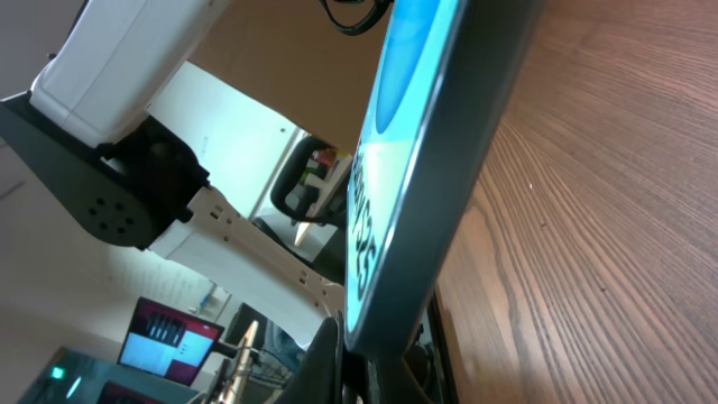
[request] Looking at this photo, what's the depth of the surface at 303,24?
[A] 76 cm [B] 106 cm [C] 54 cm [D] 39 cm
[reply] A
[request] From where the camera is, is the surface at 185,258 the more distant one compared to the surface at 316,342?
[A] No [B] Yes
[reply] B
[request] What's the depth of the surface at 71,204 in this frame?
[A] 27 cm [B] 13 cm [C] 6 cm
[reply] A
